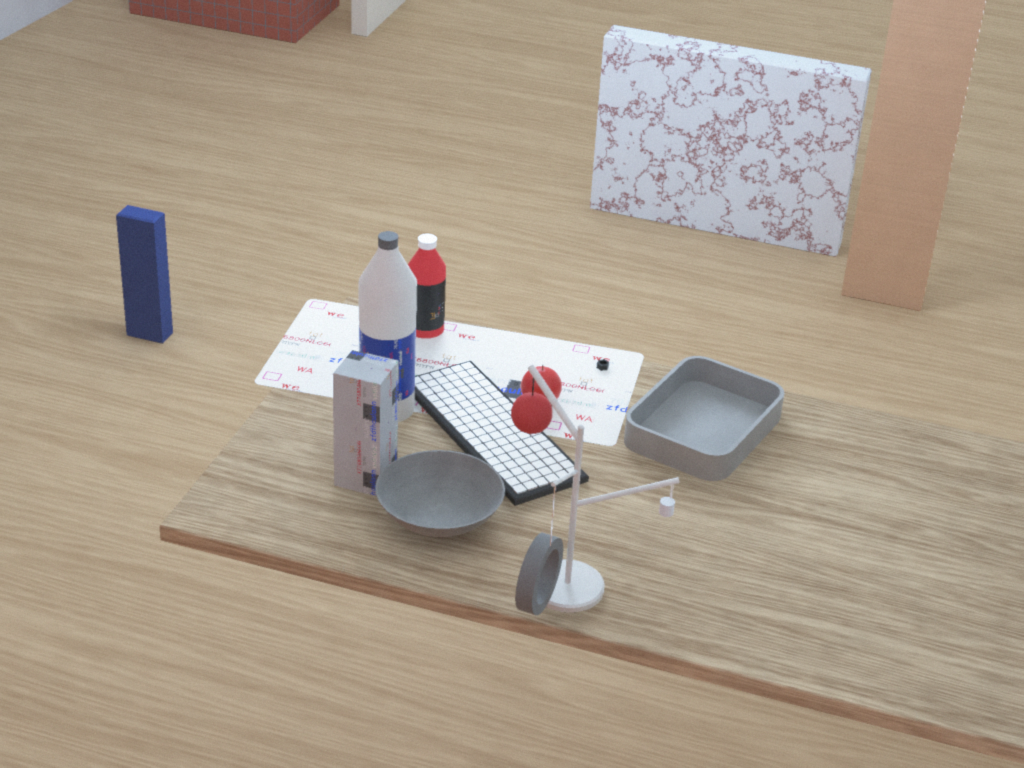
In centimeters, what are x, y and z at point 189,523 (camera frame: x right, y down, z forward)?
(-46.3, 20.0, 248.2)

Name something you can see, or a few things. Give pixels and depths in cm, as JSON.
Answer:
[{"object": "box", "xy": [364, 420], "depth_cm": 248.7}]

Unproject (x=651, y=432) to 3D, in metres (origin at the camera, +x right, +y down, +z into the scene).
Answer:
(0.213, 0.074, 2.643)

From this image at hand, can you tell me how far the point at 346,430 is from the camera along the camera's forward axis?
8.228ft

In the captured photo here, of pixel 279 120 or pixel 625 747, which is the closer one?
pixel 625 747

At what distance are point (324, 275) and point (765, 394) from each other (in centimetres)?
201.2

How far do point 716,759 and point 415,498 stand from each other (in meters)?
0.967

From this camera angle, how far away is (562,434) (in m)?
2.710

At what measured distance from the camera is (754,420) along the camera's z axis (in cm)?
276.3

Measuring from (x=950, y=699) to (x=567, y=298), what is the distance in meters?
2.394

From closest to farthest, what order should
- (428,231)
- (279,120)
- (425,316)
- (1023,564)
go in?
(1023,564) → (425,316) → (428,231) → (279,120)

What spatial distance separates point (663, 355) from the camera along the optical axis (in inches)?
169.87

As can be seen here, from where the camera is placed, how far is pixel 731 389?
282.3 centimetres

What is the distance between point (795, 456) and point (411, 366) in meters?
0.614

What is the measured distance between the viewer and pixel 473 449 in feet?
8.666

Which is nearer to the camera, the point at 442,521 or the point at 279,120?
the point at 442,521

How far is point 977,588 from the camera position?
2.446 metres

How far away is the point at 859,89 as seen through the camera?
450.1cm
